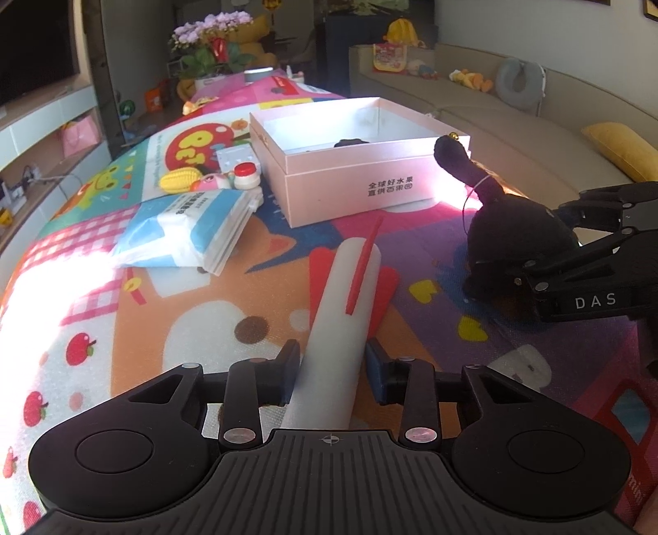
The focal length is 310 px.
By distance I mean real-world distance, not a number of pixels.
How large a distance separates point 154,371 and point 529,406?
19.6cm

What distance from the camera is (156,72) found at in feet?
10.649

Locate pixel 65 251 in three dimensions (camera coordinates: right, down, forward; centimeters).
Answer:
(-30.9, -2.4, 26.0)

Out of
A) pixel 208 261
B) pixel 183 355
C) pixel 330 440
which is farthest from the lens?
pixel 208 261

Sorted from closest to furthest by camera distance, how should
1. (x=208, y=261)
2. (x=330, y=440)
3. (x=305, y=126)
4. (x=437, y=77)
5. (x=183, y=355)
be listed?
(x=330, y=440) < (x=183, y=355) < (x=208, y=261) < (x=305, y=126) < (x=437, y=77)

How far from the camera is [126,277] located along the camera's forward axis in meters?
0.230

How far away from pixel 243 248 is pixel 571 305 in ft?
0.780

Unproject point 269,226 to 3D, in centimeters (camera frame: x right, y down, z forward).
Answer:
(-5.4, -4.2, 27.4)

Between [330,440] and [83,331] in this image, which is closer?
[330,440]

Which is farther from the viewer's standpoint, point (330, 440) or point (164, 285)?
point (164, 285)

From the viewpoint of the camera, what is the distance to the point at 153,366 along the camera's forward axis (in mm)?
168

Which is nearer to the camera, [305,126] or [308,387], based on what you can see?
[308,387]

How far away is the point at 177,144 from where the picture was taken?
0.409m

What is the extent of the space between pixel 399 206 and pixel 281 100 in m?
0.345

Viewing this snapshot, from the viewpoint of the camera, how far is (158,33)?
10.157 feet

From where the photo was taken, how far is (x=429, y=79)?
59.36 inches

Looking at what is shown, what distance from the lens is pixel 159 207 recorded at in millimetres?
222

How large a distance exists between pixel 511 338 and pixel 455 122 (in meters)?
1.115

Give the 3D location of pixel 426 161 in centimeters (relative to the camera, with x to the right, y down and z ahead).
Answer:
(9.3, -10.6, 27.1)

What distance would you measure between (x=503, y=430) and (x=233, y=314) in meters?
0.179

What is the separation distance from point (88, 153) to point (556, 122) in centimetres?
297.3

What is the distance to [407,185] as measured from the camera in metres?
0.281

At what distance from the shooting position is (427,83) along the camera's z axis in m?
1.437
